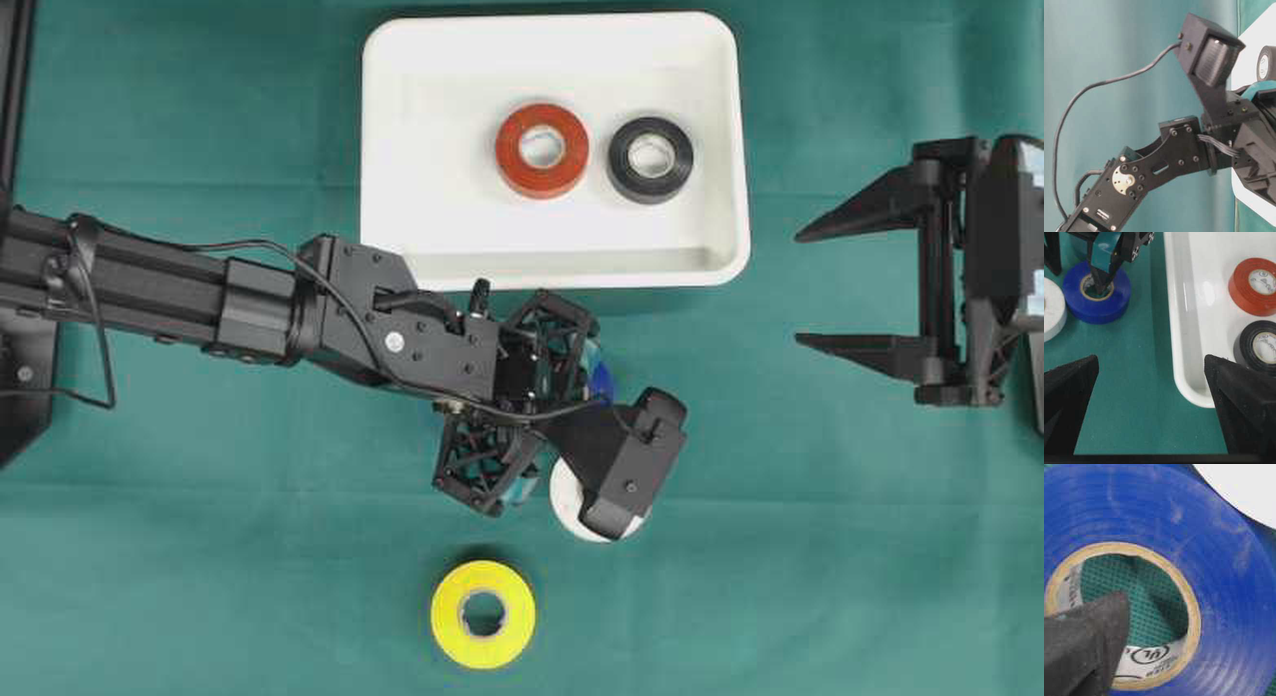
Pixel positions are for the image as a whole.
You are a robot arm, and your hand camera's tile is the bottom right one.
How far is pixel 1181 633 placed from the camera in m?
0.175

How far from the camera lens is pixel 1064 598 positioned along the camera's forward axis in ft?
0.540

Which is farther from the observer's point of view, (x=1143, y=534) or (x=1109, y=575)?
(x=1109, y=575)

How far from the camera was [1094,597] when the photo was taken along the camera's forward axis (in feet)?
0.579

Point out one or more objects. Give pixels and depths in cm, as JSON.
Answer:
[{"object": "blue tape", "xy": [1128, 600], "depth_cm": 16.8}]

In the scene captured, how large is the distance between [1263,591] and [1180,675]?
0.096 ft

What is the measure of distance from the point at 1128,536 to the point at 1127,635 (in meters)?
0.030

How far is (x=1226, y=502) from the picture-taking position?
14.4 cm

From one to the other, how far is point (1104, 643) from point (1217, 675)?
2.8 centimetres

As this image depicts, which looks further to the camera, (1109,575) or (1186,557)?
(1109,575)

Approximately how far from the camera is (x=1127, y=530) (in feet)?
0.490

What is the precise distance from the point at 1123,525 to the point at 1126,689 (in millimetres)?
41

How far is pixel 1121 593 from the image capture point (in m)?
0.161

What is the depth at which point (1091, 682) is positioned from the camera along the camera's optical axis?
144mm

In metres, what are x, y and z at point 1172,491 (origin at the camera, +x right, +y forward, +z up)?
(0.003, 0.144, 0.019)

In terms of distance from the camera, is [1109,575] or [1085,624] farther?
[1109,575]

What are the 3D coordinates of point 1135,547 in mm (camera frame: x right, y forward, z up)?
(-5, 151, 7)

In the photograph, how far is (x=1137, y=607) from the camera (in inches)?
6.89
